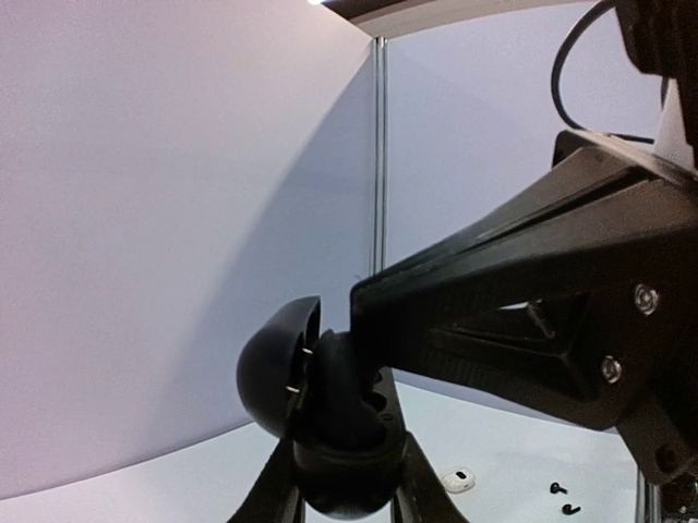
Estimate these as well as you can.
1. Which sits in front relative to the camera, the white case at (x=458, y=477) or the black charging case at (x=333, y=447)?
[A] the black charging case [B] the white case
A
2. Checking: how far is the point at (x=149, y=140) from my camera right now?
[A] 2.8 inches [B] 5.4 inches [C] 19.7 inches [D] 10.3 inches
C
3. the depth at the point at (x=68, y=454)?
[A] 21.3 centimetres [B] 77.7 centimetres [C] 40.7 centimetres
C
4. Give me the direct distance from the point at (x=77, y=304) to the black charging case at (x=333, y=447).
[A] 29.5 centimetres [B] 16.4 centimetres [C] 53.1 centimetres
C
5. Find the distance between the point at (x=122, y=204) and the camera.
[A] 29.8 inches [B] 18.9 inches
B
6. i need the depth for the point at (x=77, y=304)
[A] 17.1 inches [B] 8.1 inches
A
